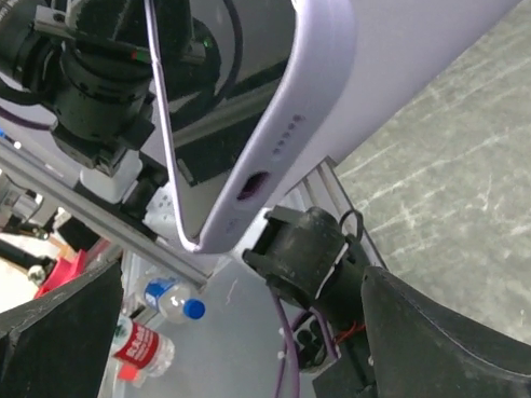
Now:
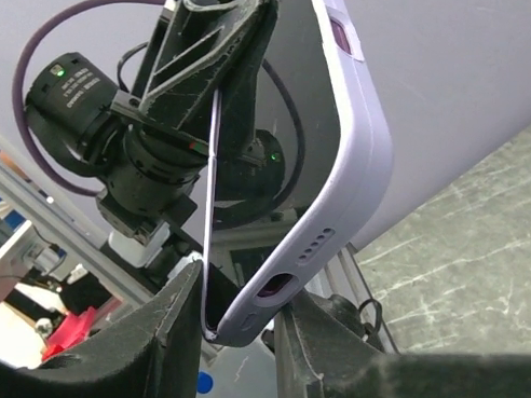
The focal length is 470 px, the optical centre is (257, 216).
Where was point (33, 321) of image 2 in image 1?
[26, 270]
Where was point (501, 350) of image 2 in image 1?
[480, 245]
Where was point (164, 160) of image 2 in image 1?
[108, 77]
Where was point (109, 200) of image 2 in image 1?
[60, 129]
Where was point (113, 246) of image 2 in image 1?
[86, 184]
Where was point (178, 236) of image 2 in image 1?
[151, 167]
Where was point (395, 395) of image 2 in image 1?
on the gripper
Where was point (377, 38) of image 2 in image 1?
out of view
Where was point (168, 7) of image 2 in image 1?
out of view
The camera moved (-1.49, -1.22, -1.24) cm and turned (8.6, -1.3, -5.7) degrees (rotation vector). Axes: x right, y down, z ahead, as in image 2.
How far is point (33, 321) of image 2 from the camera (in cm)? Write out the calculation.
Match in image 1: (26, 270)
Lens distortion: small
Corrected for the turn = (26, 270) rotated by (-8.6, 1.3, 5.7) degrees = (26, 319)
Disparity in x = 26 − 33 = -7 px, too small to triangulate
Depth ≈ 129.0 cm
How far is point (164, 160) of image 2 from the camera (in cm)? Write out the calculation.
Match in image 1: (108, 77)
Lens distortion: small
Corrected for the turn = (108, 77) rotated by (-8.6, 1.3, 5.7) degrees = (135, 139)
Disparity in x = 135 − 164 = -29 px
Pixels from centre = 135 − 257 = -122 px
Depth = (focal length × move right − pixels from centre × move ahead) / disparity = (470 × (-1.49) − (-122) × (-1.24)) / (-29) = (-700.3 − 151.28) / (-29) = -851.58 / (-29) = 29.4 cm
